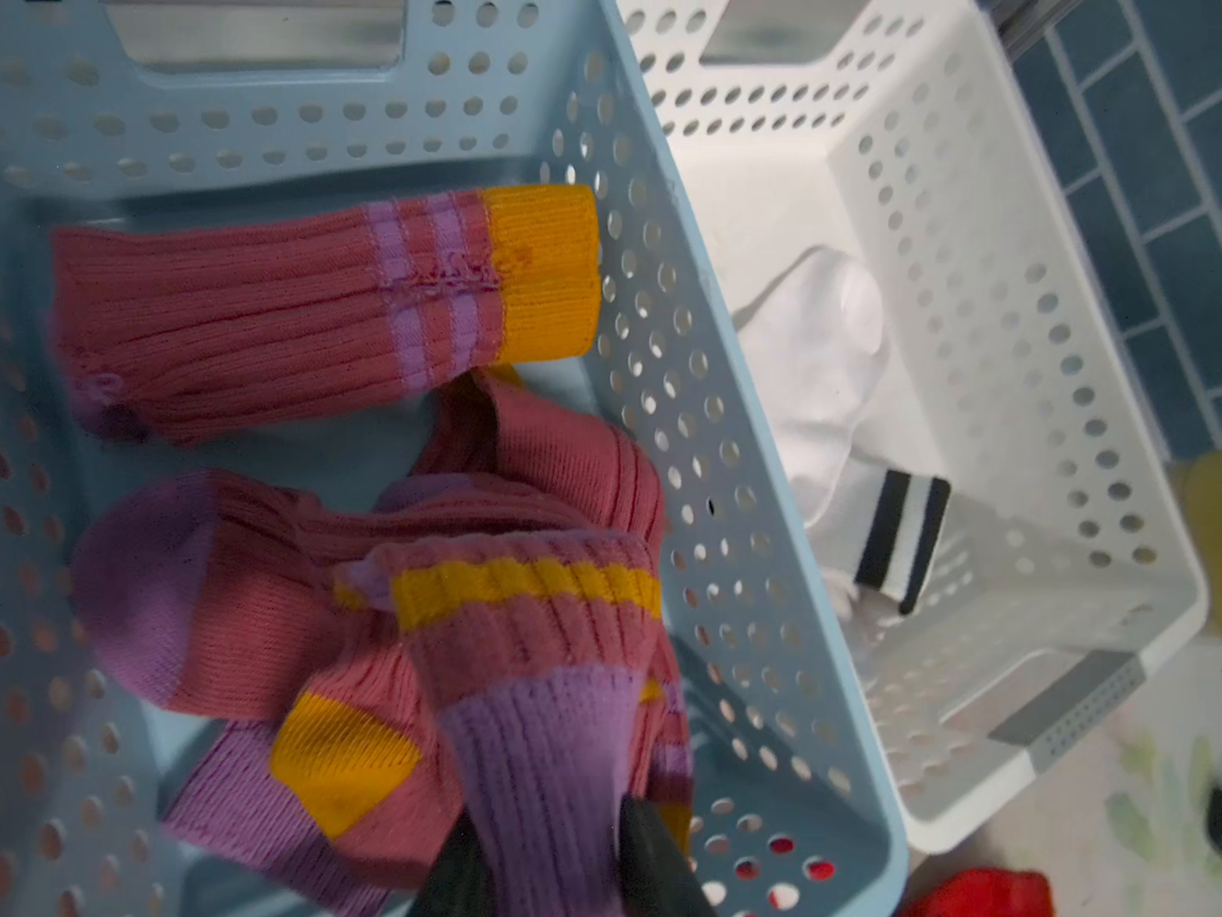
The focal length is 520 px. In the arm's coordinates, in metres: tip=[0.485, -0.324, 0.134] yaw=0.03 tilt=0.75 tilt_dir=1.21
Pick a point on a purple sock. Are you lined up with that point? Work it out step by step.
Purple sock: at (540, 731)
Going straight down, the gripper lands at: (559, 798)
Error right in the picture ≈ -0.007 m
Error up in the picture ≈ 0.013 m
Picture right, in the arm's axes = (cos(yaw), sin(yaw)) = (cos(0.03), sin(0.03)) = (1.000, 0.030)
Picture up, in the arm's axes = (-sin(yaw), cos(yaw)) = (-0.030, 1.000)
Move = error right * picture right + error up * picture up = -0.007 * (1.000, 0.030) + 0.013 * (-0.030, 1.000) = (-0.007, 0.013) m
Goal = tip + move = (0.485, -0.324) + (-0.007, 0.013) = (0.478, -0.311) m
Length of the move = sqrt((-0.007)^2 + 0.013^2) = 0.015 m
Lined up (within 0.02 m)? 0.015 < 0.02, so yes
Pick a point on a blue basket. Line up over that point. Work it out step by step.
Blue basket: at (280, 130)
Going straight down, the gripper lands at: (559, 798)
Error right in the picture ≈ -0.073 m
Error up in the picture ≈ 0.177 m
Picture right, in the arm's axes = (cos(yaw), sin(yaw)) = (cos(0.03), sin(0.03)) = (1.000, 0.030)
Picture up, in the arm's axes = (-sin(yaw), cos(yaw)) = (-0.030, 1.000)
Move = error right * picture right + error up * picture up = -0.073 * (1.000, 0.030) + 0.177 * (-0.030, 1.000) = (-0.078, 0.175) m
Goal = tip + move = (0.485, -0.324) + (-0.078, 0.175) = (0.407, -0.149) m
Length of the move = sqrt((-0.078)^2 + 0.175^2) = 0.192 m
Lined up before the move (within 0.02 m)? 0.192 >= 0.02, so no
